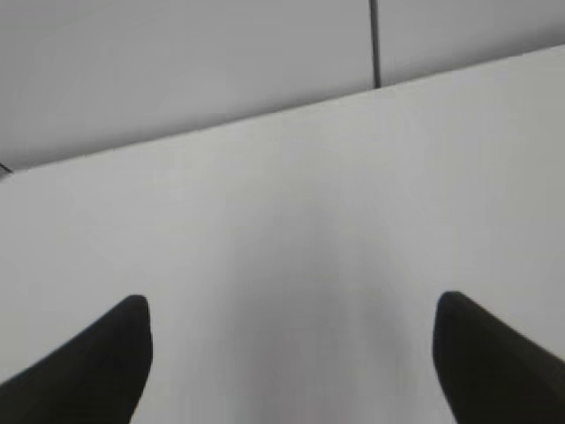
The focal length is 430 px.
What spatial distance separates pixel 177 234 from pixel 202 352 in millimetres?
103

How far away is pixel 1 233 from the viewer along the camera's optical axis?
431 millimetres

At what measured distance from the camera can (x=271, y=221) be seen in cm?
34.3

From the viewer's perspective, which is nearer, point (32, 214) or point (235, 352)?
point (235, 352)

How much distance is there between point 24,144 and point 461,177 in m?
0.443

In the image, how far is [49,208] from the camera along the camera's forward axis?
0.428 metres

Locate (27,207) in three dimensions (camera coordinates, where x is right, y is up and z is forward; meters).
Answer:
(-0.255, -0.010, 0.439)

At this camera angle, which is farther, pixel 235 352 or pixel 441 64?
pixel 441 64

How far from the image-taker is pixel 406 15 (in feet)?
1.191

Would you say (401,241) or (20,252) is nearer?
(401,241)

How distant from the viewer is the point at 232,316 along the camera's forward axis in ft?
1.022

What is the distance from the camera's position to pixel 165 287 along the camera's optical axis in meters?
0.342

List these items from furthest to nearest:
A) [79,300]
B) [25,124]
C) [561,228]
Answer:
[25,124] → [79,300] → [561,228]

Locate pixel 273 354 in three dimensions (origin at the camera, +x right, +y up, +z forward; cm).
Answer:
(-0.6, -10.4, 28.9)

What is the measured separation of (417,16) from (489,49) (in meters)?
0.074

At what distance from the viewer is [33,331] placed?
35.8cm

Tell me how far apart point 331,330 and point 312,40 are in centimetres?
24.2

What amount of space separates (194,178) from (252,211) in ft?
0.238

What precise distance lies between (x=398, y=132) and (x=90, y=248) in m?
0.283

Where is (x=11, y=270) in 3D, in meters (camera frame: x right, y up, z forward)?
(-0.247, -0.067, 0.400)

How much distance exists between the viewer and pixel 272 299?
30.9 centimetres

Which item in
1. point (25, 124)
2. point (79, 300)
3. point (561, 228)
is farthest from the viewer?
point (25, 124)

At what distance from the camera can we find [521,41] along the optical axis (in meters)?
0.377
